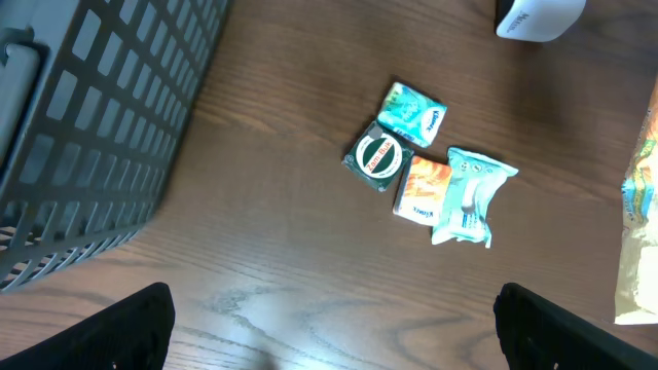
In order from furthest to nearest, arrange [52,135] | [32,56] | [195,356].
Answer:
[195,356]
[52,135]
[32,56]

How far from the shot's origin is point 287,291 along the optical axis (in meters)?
0.41

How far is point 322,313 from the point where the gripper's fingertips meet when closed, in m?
0.34

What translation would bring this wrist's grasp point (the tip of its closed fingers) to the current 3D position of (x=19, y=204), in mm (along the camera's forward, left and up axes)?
(71, 156, 24)

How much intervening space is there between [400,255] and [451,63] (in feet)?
0.87

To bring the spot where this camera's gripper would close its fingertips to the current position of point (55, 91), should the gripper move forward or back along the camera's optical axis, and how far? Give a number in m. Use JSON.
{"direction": "forward", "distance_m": 0.071}

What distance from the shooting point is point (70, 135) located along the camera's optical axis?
189mm

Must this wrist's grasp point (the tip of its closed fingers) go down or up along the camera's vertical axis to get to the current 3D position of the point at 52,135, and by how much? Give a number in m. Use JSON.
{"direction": "up", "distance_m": 0.060}

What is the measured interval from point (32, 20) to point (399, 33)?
1.280ft

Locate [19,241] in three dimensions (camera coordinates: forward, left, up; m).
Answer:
(0.175, 0.166, -0.030)

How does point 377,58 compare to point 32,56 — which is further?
point 377,58

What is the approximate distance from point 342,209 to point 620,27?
47.2 centimetres

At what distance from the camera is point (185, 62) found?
1.042ft

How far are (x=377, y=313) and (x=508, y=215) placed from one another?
0.699 feet

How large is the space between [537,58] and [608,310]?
351mm

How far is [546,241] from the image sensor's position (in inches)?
17.20

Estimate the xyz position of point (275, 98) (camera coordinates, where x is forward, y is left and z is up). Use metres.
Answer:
(0.424, 0.072, 0.111)

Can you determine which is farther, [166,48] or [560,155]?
[560,155]

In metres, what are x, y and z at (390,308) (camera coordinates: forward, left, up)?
(0.415, -0.073, -0.154)

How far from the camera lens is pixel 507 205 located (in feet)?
1.43

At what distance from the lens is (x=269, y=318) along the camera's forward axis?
403 mm

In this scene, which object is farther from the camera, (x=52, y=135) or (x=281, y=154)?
(x=281, y=154)

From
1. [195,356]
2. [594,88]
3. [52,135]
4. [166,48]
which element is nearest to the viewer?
[52,135]

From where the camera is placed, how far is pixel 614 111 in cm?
45.7

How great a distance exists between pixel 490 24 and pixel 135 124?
456 millimetres

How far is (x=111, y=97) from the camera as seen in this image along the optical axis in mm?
217

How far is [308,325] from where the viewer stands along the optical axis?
0.41 metres
